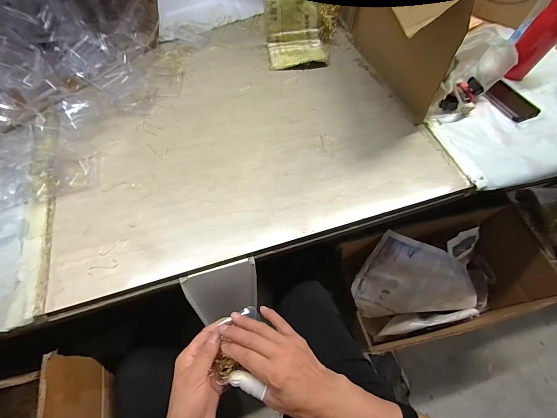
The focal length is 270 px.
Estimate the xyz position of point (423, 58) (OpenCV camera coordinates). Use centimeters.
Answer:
(27.8, -28.8, 51.4)

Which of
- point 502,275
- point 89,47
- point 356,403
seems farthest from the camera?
point 502,275

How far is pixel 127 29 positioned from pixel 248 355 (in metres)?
0.70

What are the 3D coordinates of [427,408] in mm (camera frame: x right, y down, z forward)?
(566, 758, 1019)

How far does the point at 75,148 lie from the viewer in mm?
513

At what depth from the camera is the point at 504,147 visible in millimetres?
562

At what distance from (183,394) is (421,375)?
3.586 ft

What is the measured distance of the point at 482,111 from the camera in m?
0.63

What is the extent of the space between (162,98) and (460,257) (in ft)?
3.40

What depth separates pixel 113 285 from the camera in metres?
0.40

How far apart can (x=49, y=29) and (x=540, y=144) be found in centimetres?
105.7

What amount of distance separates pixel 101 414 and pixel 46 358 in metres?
0.17

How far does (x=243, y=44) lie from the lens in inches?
28.62

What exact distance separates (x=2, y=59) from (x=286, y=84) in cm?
54.3

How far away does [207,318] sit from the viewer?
426mm

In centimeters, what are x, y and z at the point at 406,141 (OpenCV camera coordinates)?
(27.0, -14.2, 56.5)

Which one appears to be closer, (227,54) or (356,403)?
(356,403)

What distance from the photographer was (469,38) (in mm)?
543

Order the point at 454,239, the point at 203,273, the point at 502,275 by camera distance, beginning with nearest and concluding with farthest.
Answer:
the point at 203,273 < the point at 454,239 < the point at 502,275

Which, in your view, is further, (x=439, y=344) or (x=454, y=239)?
(x=439, y=344)

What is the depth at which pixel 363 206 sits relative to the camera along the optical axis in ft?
1.59

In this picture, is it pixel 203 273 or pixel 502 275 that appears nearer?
pixel 203 273

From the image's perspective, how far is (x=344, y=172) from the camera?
51.6cm
